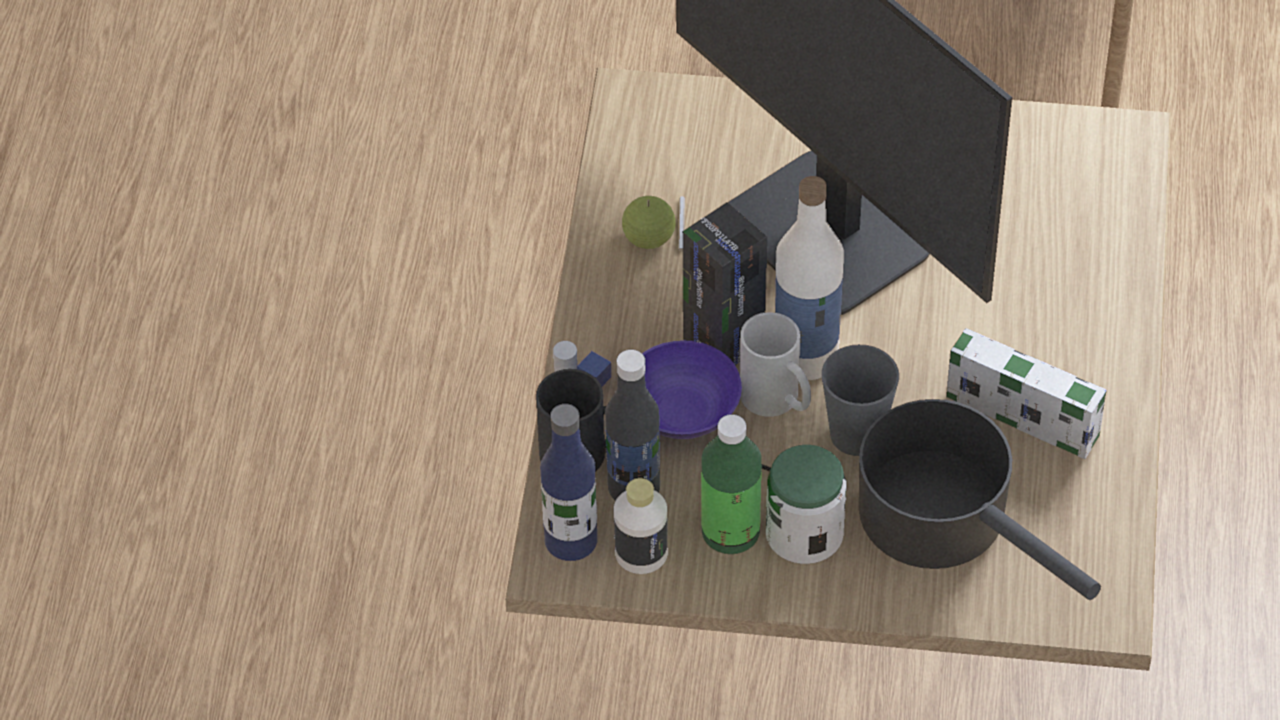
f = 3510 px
Give me the range from the camera to the box located at (722, 279).
The z-distance from the camera to the box located at (722, 279) is 3.96 m.
How far is the box located at (722, 279) located from the bottle located at (731, 489)?
As the crow flies, the box located at (722, 279) to the bottle located at (731, 489) is 0.26 m.
What is the Euclidean distance between the surface at (247, 384) and the surface at (950, 297)?
The surface at (247, 384) and the surface at (950, 297) are 1.43 m apart.
The surface at (303, 506) vs the surface at (935, 633), which is nearer the lens?
Looking at the surface at (303, 506) and the surface at (935, 633), the camera sits closer to the surface at (935, 633).
